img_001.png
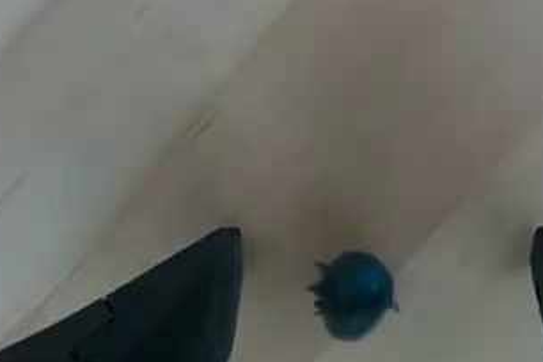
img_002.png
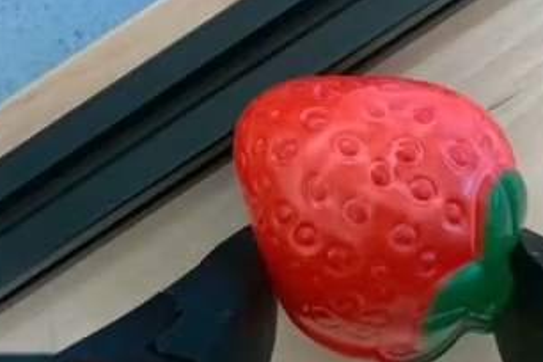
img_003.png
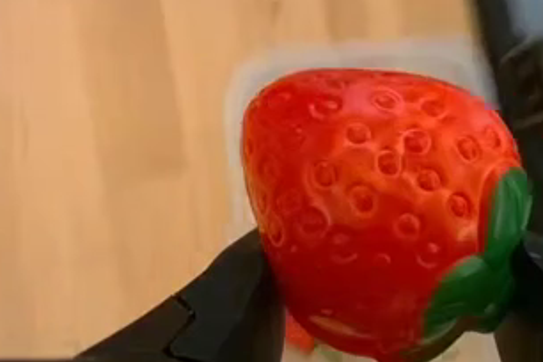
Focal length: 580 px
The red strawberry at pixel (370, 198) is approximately 4.1 cm in width.
